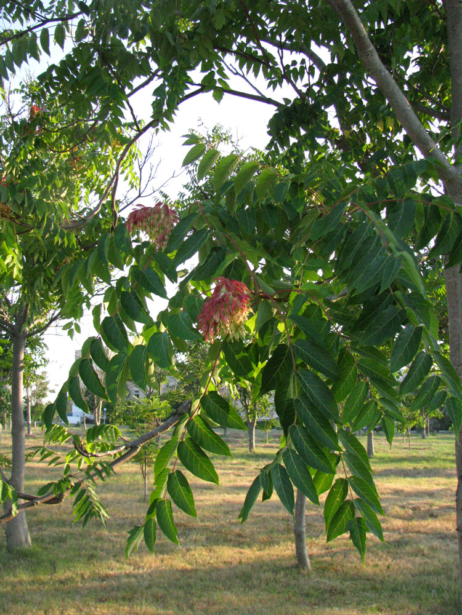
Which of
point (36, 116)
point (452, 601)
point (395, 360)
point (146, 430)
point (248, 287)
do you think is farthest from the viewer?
point (146, 430)

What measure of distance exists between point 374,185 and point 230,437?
28.1 m

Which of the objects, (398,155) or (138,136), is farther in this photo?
(398,155)

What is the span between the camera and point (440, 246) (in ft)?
4.54

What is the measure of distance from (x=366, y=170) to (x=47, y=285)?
297cm

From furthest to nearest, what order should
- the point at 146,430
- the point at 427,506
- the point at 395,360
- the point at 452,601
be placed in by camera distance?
the point at 146,430
the point at 427,506
the point at 452,601
the point at 395,360

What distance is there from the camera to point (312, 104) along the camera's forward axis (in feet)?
10.5

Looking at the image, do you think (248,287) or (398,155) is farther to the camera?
(398,155)

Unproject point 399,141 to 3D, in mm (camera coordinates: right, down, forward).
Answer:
(1186, -1169, 3514)

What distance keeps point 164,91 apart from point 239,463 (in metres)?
16.5

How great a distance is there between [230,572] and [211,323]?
6778 millimetres

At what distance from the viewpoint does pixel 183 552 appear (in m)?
7.75

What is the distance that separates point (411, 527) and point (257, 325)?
9323 mm

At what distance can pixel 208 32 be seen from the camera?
104 inches

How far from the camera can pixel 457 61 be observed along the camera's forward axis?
2.60m

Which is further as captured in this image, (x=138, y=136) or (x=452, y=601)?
(x=452, y=601)

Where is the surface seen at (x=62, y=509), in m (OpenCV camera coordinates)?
(-3.60, 4.32, 10.66)

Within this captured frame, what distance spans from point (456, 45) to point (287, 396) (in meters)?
2.49

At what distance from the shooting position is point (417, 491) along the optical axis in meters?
12.3

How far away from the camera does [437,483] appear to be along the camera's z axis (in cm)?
1330

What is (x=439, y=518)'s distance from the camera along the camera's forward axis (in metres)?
9.56

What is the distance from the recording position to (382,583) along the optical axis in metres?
6.30

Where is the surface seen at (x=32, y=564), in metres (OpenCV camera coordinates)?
(-2.76, 3.57, 6.93)
